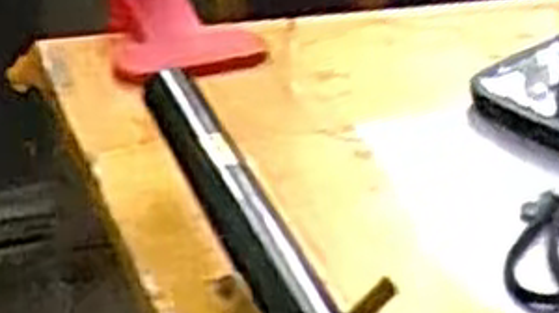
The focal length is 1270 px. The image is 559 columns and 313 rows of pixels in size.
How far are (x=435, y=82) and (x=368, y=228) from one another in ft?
0.401

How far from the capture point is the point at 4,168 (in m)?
1.499

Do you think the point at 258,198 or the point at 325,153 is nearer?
the point at 258,198

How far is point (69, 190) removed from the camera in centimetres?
152.4

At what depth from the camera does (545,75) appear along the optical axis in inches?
22.04

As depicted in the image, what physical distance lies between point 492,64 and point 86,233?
3.397 feet

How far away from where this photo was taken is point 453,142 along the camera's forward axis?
523mm

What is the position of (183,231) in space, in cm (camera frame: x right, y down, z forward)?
(-3.5, 2.7, 46.4)

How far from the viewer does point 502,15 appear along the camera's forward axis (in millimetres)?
613

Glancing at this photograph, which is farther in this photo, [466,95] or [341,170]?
[466,95]

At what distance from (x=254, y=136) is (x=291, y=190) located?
0.130 ft

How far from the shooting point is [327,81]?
1.856ft

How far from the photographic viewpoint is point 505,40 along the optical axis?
58.3 centimetres

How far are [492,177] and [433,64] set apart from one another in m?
0.097

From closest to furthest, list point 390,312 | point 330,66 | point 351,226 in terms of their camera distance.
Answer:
point 390,312 → point 351,226 → point 330,66

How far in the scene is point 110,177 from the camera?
497 millimetres

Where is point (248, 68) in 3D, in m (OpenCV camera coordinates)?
(-0.014, -0.040, 0.567)

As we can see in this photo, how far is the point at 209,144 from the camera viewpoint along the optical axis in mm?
439

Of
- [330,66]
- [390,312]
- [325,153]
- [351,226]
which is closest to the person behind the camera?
[390,312]

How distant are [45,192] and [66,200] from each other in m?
0.027

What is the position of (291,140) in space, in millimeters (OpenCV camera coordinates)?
(5, -7, 522)

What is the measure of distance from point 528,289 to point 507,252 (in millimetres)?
23

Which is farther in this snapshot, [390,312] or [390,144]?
[390,144]
